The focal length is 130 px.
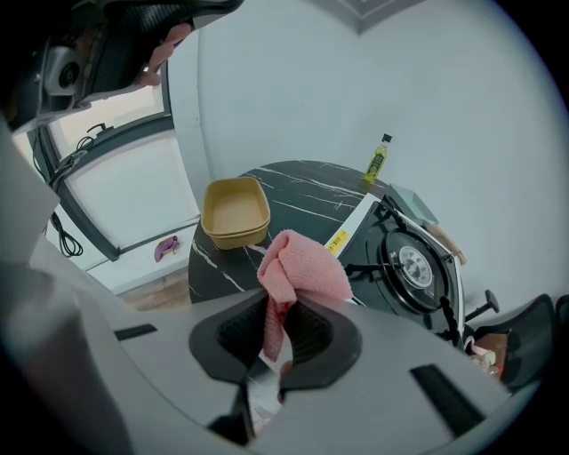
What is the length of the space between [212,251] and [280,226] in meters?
0.140

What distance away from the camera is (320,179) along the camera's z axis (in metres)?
0.456

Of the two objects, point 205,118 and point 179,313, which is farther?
point 205,118

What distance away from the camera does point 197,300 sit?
0.161 meters

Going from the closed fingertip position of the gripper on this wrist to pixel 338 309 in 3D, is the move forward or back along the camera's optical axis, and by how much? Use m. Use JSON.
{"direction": "back", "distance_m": 0.040}

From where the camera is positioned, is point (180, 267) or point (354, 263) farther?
point (180, 267)

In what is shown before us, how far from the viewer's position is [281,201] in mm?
339

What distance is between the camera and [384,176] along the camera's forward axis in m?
0.718

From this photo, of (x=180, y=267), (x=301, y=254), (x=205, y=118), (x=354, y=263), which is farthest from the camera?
(x=180, y=267)

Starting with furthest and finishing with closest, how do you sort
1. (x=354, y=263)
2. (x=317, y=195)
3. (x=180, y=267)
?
1. (x=180, y=267)
2. (x=317, y=195)
3. (x=354, y=263)

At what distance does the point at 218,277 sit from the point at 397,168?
1.000 metres

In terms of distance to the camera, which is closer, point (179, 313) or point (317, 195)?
point (179, 313)

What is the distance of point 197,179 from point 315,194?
0.543 m

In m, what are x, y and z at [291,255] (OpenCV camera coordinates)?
(0.006, 0.024, 0.101)

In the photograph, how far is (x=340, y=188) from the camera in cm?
42.6

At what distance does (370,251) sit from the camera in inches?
5.96

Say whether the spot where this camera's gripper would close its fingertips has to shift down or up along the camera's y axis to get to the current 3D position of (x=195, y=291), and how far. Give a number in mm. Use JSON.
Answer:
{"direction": "down", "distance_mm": 48}

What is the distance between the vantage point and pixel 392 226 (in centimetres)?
18.7

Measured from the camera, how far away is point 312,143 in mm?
809

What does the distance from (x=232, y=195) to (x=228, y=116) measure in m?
0.461

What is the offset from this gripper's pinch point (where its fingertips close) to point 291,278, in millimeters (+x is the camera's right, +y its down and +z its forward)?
(13, -12, -10)

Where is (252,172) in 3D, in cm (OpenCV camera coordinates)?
(-10.6, -17.5, 43.4)

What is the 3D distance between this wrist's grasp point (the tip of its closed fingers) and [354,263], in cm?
9.4

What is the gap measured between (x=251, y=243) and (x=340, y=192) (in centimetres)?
32.7

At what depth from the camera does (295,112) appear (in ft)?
2.016

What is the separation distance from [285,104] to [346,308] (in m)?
0.833

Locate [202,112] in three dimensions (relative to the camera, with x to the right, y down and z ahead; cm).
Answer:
(-33.4, -46.3, 40.8)
